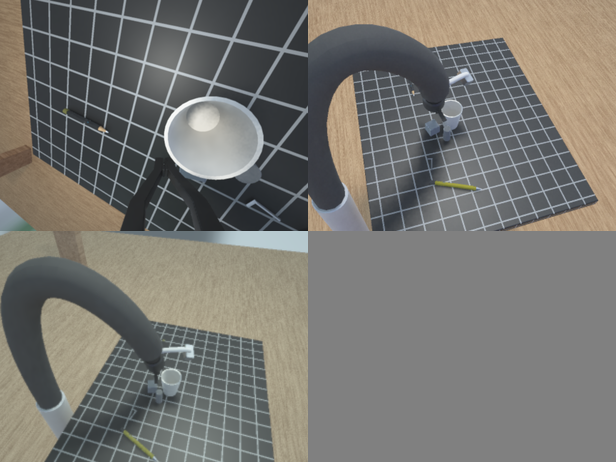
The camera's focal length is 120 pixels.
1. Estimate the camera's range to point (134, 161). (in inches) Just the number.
8.7
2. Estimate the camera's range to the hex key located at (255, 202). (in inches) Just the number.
6.4
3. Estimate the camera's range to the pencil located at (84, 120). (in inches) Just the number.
8.8
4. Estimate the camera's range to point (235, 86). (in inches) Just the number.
5.5
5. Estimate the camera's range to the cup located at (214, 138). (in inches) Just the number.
5.5
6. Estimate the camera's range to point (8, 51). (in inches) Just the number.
66.0
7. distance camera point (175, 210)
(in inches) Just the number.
8.5
